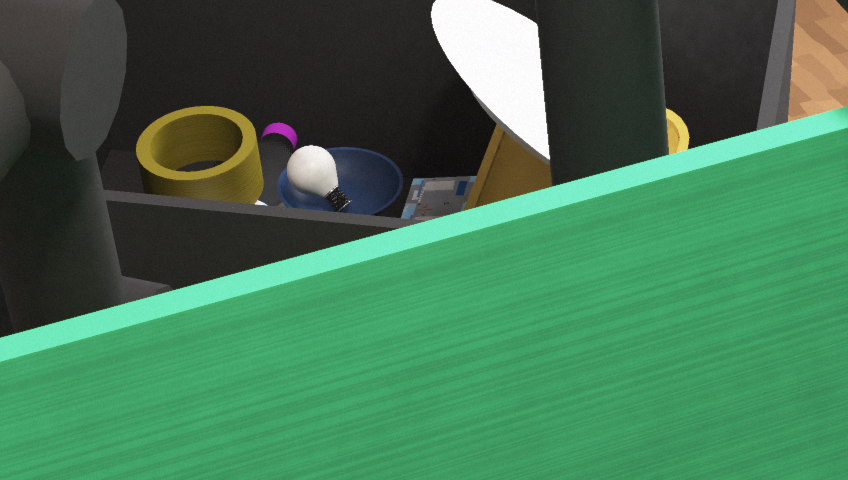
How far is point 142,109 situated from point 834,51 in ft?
6.045

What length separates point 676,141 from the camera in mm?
2675

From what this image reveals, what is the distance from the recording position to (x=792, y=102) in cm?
440.2

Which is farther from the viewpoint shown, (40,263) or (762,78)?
(762,78)

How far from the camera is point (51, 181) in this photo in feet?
7.075

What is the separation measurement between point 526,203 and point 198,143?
865 millimetres

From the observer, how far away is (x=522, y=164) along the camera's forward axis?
8.745 feet

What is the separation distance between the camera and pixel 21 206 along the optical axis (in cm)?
216.8

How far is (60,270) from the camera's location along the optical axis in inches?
87.22

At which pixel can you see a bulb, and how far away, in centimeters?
(316, 175), 258.2 centimeters

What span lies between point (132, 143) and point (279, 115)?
0.139m

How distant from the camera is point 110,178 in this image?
9.351 feet

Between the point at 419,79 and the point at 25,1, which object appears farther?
the point at 419,79

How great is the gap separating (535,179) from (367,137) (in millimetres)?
227

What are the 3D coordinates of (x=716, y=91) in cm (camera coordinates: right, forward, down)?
(24.4, 274.6, -12.4)

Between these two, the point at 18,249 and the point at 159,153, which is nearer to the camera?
the point at 18,249

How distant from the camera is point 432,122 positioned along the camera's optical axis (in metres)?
2.813

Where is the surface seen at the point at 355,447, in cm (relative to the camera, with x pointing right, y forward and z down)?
(-3.9, 189.0, 11.9)
